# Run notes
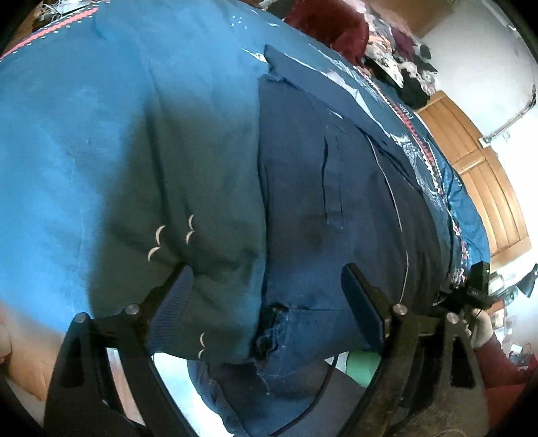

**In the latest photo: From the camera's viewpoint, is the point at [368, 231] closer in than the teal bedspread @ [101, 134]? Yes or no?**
No.

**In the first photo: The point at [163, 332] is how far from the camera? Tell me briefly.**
Maybe 6.3cm.

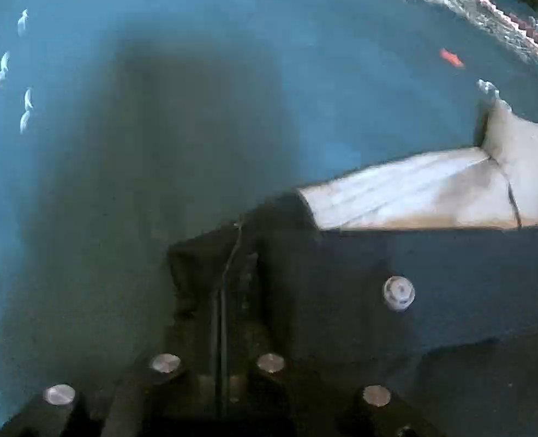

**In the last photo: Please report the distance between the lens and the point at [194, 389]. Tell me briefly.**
It's 7.8cm away.

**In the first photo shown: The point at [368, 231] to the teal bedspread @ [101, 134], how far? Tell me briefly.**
~24.2cm

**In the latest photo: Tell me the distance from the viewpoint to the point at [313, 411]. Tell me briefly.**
About 7.2cm.

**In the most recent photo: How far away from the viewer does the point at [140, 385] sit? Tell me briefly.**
Roughly 7.4cm from the viewpoint.

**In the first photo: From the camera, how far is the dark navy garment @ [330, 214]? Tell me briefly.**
17.0cm, roughly.

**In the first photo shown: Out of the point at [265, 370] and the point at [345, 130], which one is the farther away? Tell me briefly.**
The point at [345, 130], I'd say.

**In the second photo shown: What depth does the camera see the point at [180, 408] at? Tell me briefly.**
That's 7.4cm.

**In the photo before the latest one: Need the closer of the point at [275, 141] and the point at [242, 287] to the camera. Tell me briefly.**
The point at [242, 287] is nearer the lens.

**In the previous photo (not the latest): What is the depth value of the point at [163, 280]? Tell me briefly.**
About 9.3cm.

